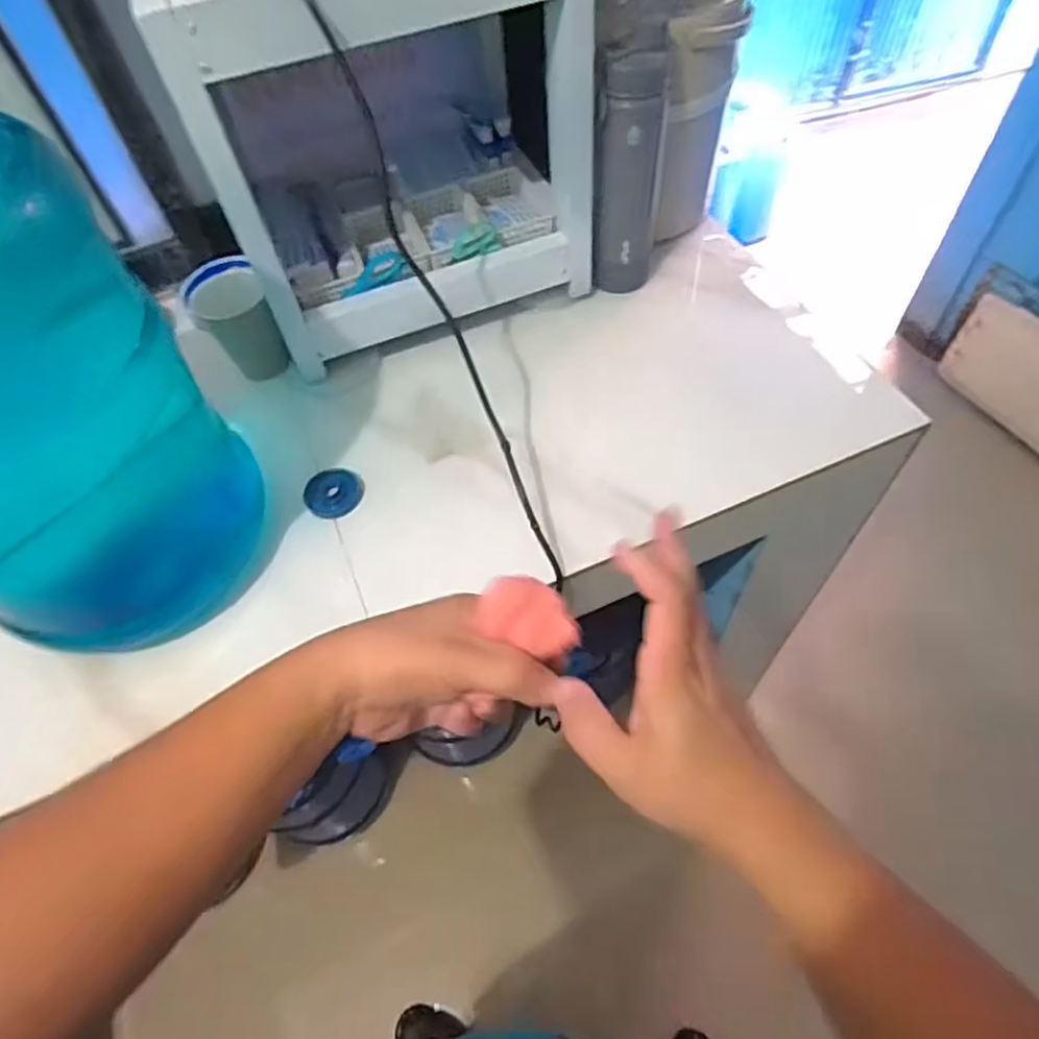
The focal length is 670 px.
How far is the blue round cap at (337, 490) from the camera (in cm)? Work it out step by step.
Endpoints: (302, 493), (364, 493)
Physical size: about 6.3 cm
Size in pixels = 364 - 302 = 62 px
Distance from the camera = focal length * physical size / size in pixels = 670 * 6.3 / 62 = 68.1 cm
